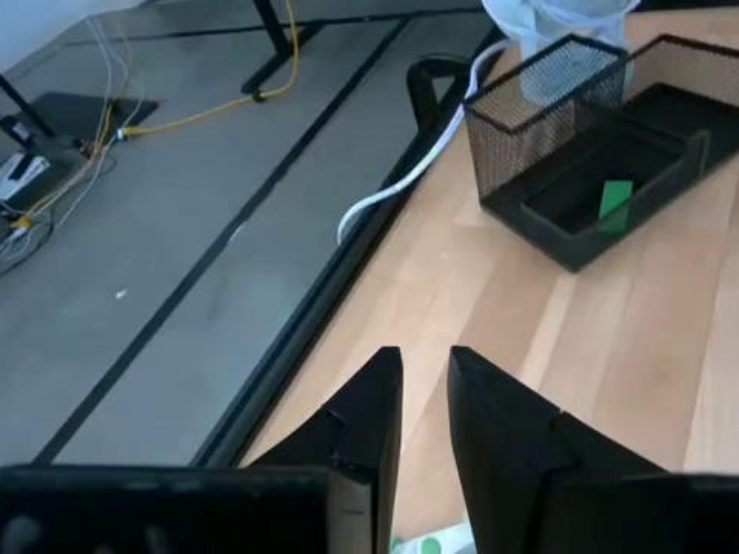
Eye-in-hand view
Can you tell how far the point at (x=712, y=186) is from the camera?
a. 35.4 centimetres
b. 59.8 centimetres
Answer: a.
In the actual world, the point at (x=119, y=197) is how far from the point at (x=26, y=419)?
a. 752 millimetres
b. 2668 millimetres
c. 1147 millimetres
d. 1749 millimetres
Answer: c.
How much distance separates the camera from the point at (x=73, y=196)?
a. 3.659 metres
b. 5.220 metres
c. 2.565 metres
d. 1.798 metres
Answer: c.
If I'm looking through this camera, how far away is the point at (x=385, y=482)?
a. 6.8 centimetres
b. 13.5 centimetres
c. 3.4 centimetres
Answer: a.
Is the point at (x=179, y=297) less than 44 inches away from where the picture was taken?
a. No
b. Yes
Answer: a.
